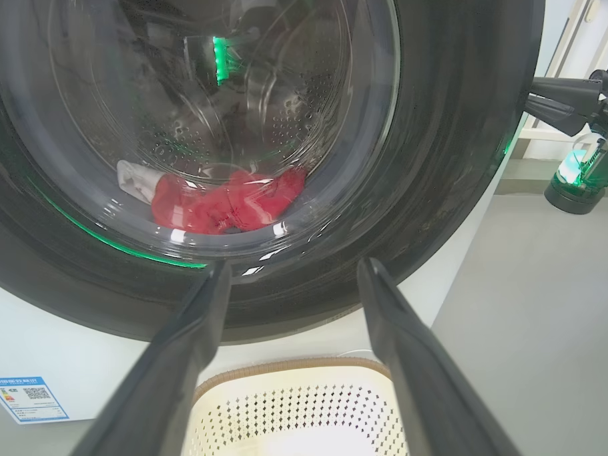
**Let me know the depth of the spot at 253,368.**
Around 39.2 centimetres

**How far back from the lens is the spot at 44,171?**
Around 24.8 centimetres

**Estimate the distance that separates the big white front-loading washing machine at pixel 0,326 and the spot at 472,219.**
Around 49.2 centimetres

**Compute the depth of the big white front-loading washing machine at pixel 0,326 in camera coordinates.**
Around 30.7 centimetres

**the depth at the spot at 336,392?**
Around 43.1 centimetres

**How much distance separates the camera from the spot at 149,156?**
Around 32.3 centimetres

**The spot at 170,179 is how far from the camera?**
Around 33.8 centimetres

